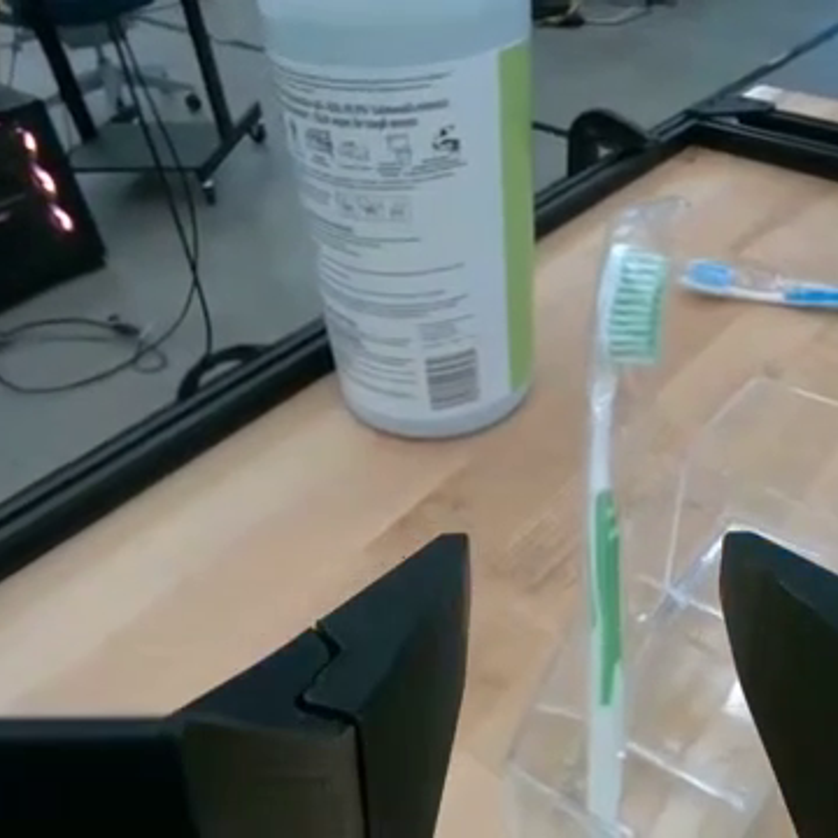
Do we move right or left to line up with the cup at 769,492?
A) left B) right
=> B
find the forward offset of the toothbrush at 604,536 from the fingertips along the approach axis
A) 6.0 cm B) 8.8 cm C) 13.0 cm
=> B
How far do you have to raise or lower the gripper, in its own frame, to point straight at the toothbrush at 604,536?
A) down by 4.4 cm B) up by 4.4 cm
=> A
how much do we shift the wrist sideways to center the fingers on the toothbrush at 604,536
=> Right by 1.2 cm
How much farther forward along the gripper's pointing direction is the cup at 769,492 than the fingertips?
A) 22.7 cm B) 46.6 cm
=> A
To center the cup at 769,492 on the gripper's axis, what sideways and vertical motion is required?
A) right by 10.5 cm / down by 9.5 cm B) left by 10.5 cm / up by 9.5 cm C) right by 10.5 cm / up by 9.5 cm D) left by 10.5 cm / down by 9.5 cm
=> A
